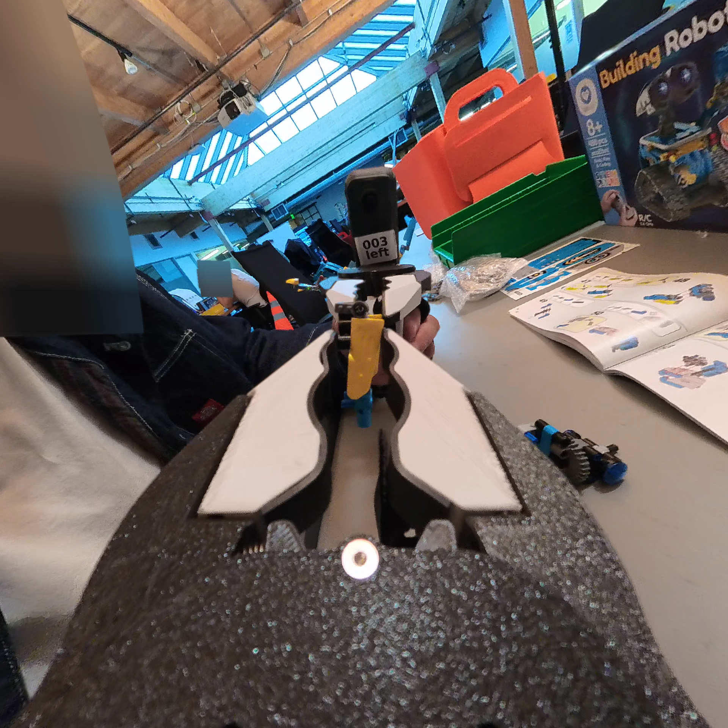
### For this photo, is the spot at pixel x=601, y=9 or the spot at pixel x=699, y=716 closer to the camera?
It's the spot at pixel x=699, y=716.

### Tell me the distance between the camera and the spot at pixel x=568, y=337. Measure in cm.
Around 29.7 centimeters.

### does the spot at pixel x=693, y=208 exceed 20 centimeters in distance from the camera
Yes.

### depth from camera for the spot at pixel x=58, y=573
Measure in cm.
Estimated at 23.4 centimeters.

